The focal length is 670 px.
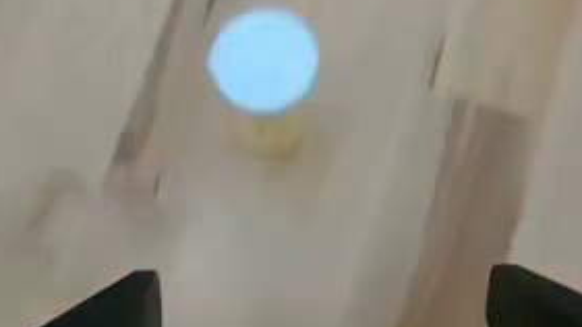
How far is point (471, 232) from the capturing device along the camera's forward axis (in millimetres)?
219

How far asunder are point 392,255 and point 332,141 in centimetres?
4.2

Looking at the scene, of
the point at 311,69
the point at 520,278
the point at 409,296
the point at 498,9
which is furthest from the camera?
the point at 498,9

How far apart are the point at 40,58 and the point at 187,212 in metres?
0.075

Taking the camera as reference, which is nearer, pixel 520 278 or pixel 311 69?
pixel 520 278

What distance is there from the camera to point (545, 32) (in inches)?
9.17

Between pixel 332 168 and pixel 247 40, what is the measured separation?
70 millimetres

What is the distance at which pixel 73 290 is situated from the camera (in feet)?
0.700

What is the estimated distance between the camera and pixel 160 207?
219 mm

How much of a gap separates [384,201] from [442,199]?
1.9cm

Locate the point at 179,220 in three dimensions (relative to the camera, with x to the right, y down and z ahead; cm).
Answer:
(-3.7, 1.9, 21.8)

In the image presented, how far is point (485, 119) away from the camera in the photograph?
0.226 meters

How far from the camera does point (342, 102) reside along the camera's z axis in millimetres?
227

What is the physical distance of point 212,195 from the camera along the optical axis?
0.220 meters

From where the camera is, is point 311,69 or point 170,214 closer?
point 311,69

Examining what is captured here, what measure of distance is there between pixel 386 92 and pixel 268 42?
0.241ft

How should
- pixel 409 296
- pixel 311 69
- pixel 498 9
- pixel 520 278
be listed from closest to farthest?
pixel 520 278 → pixel 311 69 → pixel 409 296 → pixel 498 9

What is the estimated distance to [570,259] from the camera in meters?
0.217

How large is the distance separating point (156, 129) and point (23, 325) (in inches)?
3.03

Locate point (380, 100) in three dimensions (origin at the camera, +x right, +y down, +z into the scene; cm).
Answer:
(2.9, -2.1, 22.7)

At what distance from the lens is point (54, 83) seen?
22.7 centimetres

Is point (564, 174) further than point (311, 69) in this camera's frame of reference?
Yes

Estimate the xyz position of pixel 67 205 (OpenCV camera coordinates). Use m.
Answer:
(-0.074, 0.014, 0.219)
